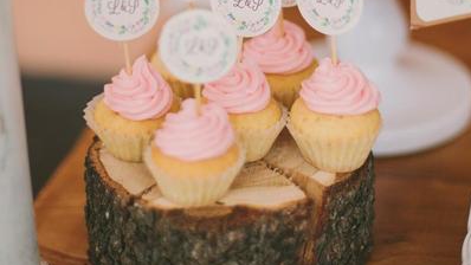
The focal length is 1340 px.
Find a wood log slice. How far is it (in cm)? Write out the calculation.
Position in the image: (227, 240)
Edges: (90, 245), (369, 236)
Size in pixels = sqrt((369 - 90)**2 + (245 - 236)**2) = 279 px
Real size ~ 12.8 cm
Depth = focal length * real size / size in pixels = 1340 * 12.8 / 279 = 61.5 cm
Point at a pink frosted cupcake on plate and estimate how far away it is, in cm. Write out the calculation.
Position in the image: (336, 117)
Edges: (333, 172), (339, 62)
Size in pixels = sqrt((339 - 333)**2 + (172 - 62)**2) = 110 px
Real size ~ 5.1 cm
Depth = focal length * real size / size in pixels = 1340 * 5.1 / 110 = 62.1 cm
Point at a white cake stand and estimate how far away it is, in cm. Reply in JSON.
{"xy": [376, 37], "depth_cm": 80.0}
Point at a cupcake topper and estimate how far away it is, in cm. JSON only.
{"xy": [329, 0], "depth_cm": 62.6}
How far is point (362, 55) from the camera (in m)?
0.803
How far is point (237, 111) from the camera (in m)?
0.630
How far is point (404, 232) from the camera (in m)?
0.691
